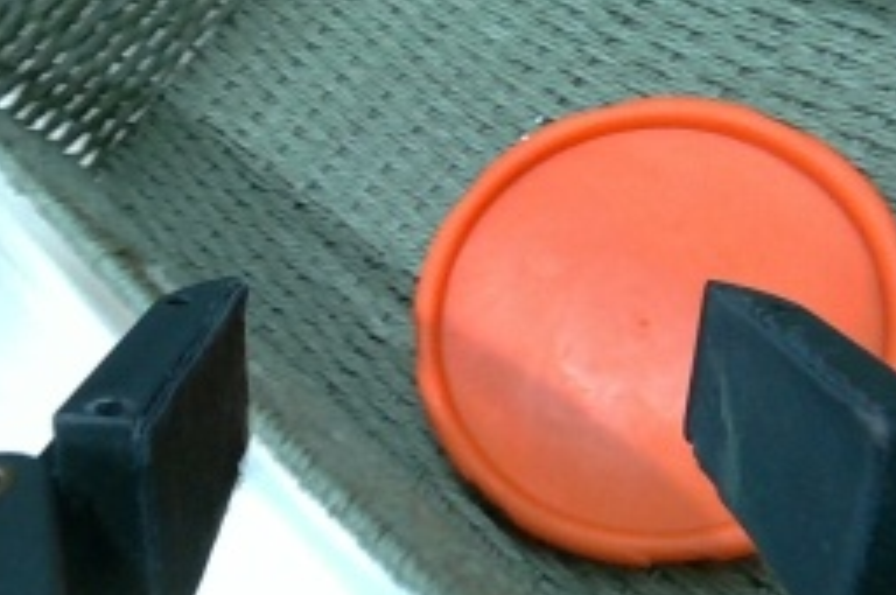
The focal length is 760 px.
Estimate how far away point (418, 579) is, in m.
0.15
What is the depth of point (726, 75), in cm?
27.8
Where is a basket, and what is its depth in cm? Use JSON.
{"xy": [243, 92], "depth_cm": 37.4}
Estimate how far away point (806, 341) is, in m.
0.08
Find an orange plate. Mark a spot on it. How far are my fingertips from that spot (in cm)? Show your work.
Where the fingertips would meet: at (454, 317), depth ≈ 11.2 cm
Orange plate: at (659, 194), depth ≈ 25.0 cm
Forward = object depth - fingertip depth = 25.0 - 11.2 = 13.8 cm
Right of the fingertips ≈ 7.8 cm
Down from the fingertips ≈ -3.2 cm
Distance = √(forward² + right² + down²) = √(13.8² + 7.8² + (-3.2)²) = 16.2 cm
